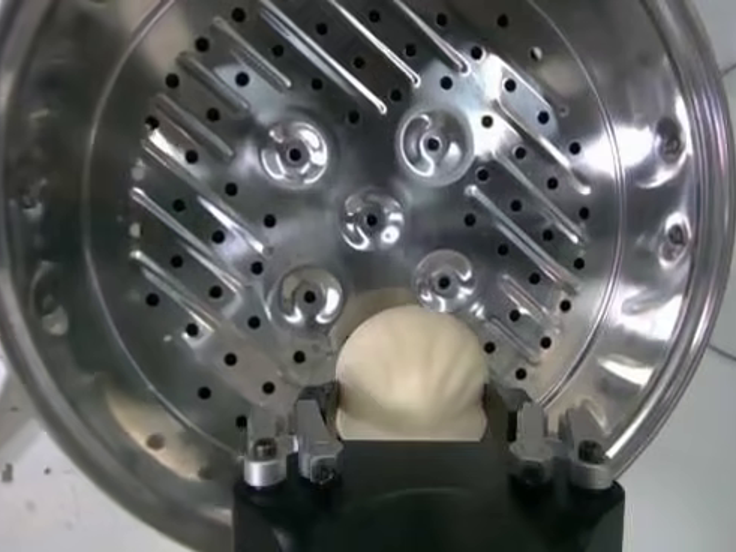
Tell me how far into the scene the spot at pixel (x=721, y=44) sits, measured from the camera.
0.441 metres.
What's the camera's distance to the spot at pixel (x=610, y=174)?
0.268 metres.
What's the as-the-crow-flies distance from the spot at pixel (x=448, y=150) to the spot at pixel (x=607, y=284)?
0.116 metres.
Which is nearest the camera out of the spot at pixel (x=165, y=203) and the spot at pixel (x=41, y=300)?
The spot at pixel (x=41, y=300).
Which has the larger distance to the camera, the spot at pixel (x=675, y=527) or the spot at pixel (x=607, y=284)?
The spot at pixel (x=675, y=527).
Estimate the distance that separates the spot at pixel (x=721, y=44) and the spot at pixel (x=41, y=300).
0.559 metres.
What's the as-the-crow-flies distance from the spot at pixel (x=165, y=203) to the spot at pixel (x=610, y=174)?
0.237 metres.
